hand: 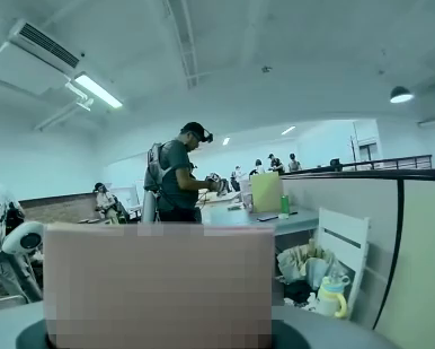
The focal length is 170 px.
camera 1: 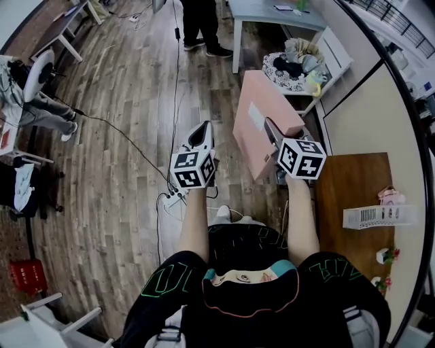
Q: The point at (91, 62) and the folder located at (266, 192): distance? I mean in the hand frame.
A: 3.11 metres
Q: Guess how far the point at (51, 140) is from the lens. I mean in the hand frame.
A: 2.38 metres
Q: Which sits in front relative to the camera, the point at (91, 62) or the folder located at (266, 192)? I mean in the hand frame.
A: The folder located at (266, 192)
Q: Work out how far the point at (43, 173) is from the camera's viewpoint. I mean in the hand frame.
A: 2.09 metres
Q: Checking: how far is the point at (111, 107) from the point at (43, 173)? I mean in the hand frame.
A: 2.17 metres
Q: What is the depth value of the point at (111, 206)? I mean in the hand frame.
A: 3.12 metres
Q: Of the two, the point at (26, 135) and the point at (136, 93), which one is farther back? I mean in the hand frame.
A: The point at (136, 93)
